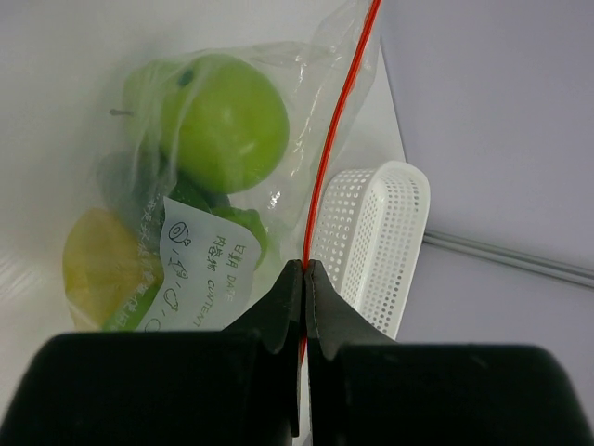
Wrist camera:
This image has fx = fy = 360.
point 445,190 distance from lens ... 0.770 meters
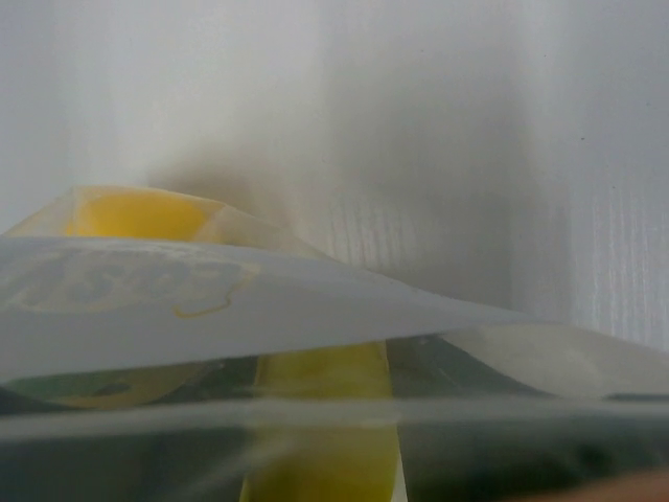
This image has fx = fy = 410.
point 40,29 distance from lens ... 0.257 meters
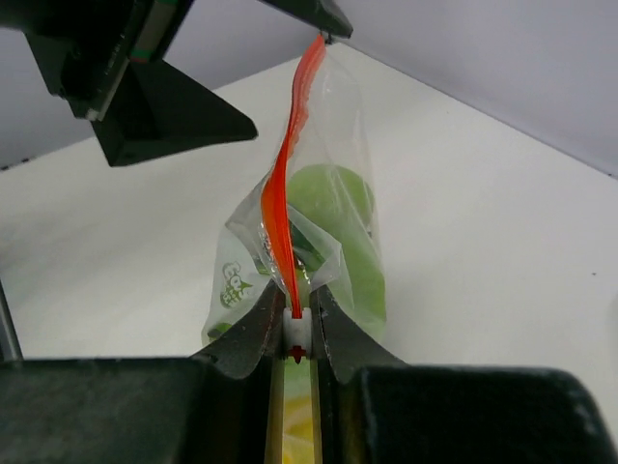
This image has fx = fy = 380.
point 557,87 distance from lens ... 0.536 meters
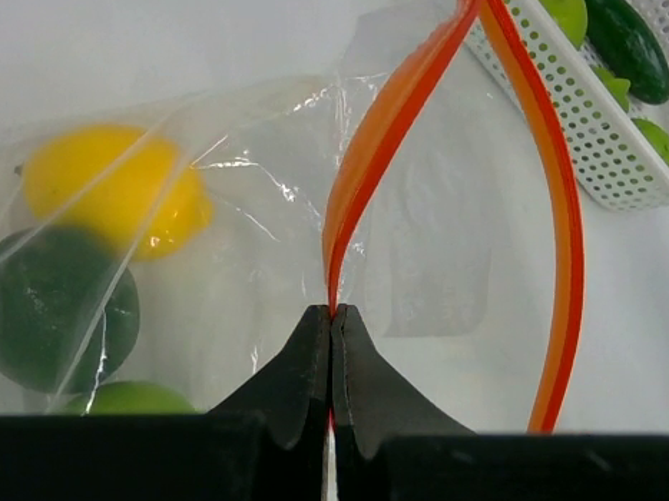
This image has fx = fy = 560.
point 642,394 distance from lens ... 0.484 meters
